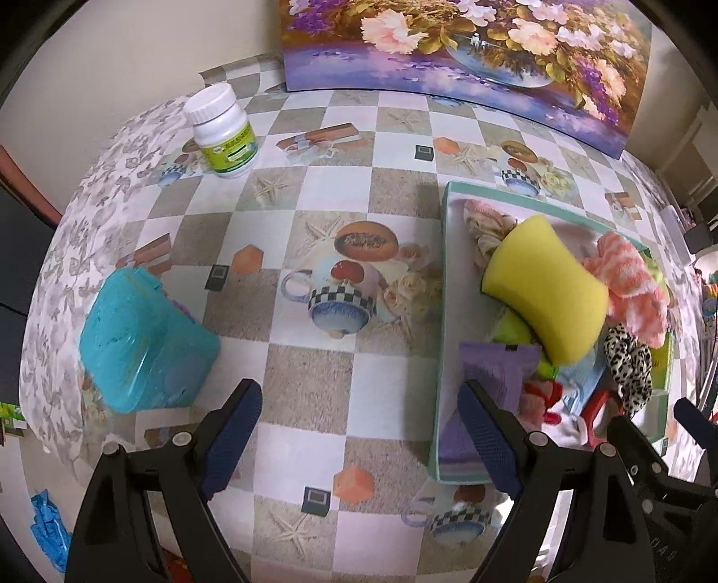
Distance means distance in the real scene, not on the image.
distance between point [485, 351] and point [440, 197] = 6.2 inches.
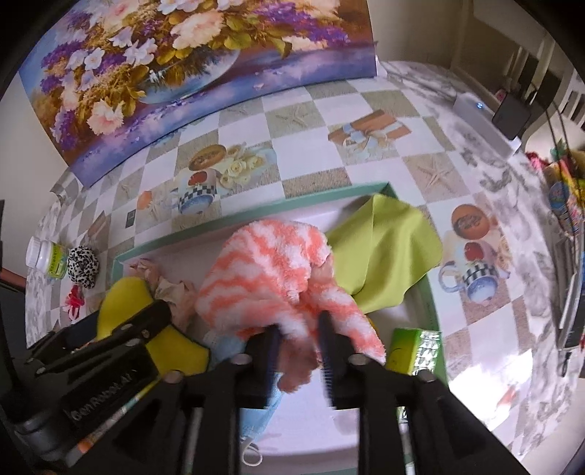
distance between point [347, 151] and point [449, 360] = 9.0 inches.
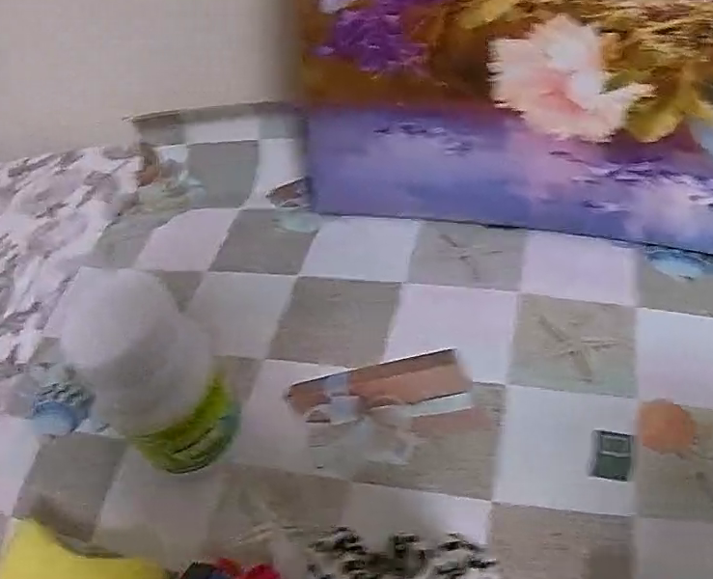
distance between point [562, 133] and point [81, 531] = 13.6 inches.
